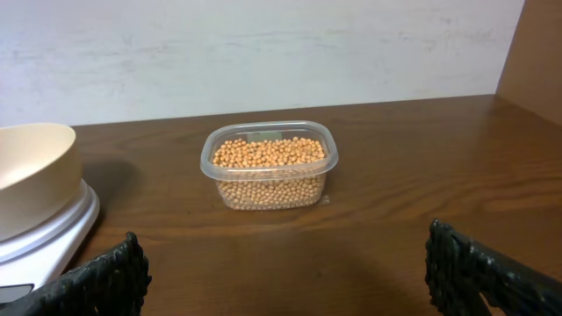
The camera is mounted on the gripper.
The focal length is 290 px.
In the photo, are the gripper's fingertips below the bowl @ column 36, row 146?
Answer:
yes
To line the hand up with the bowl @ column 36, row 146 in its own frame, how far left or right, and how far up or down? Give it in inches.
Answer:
left by 12.0 inches and down by 2.5 inches
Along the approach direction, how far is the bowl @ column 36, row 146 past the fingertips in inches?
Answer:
9.9 inches
